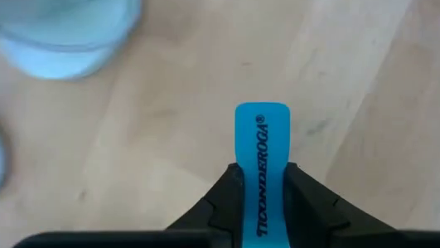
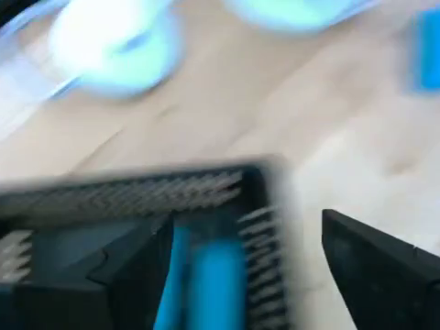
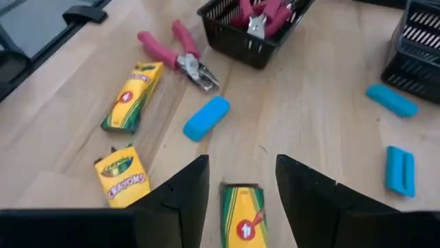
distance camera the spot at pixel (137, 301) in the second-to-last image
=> Around 0.071 meters
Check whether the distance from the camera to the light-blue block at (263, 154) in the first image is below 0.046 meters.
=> No
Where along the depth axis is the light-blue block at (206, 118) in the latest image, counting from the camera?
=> Around 0.237 meters
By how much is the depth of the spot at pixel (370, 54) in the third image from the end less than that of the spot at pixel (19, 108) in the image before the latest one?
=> 0.051 meters
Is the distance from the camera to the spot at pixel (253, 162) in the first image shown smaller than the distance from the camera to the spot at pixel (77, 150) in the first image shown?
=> Yes
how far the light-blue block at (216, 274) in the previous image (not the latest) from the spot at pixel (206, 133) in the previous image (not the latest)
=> Around 0.079 meters
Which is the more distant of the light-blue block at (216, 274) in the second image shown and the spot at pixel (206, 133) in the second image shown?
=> The spot at pixel (206, 133) in the second image shown
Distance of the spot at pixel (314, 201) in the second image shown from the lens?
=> Around 0.167 meters
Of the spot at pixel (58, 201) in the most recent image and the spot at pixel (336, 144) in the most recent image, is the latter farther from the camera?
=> Yes
